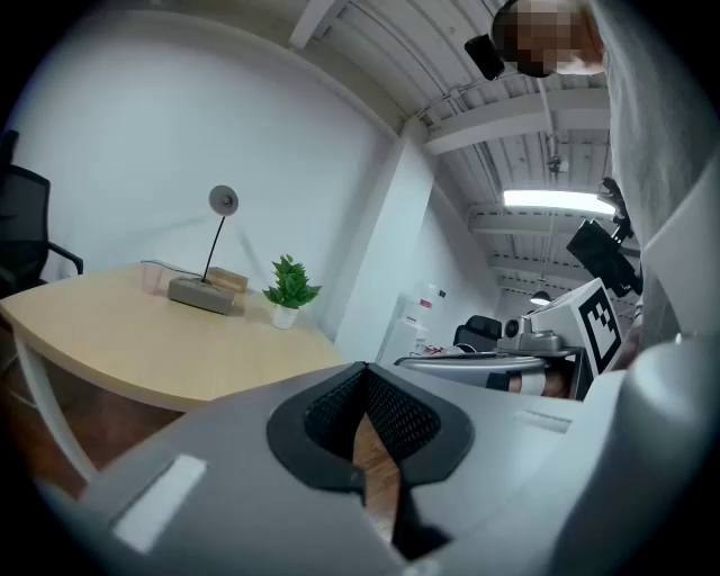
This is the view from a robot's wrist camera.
1. Is the point at (316, 308) out past 2.8 meters from the camera?
no
2. Estimate the distance between the camera and the point at (447, 212).
2.14 meters
3. Camera-to-point at (469, 253) range?
2.77 meters
4. The point at (469, 253) to the point at (459, 258), how far?
0.44 meters
5. Compute the depth of the point at (297, 282) in camera coordinates.
0.63 meters
6. Depth reading at the point at (306, 155)?
1.03 meters
7. Report the point-to-point distance between the point at (447, 212) and the point at (306, 155).
1.95 meters
8. What's the distance to the point at (390, 430) from the camera position?
0.08 meters
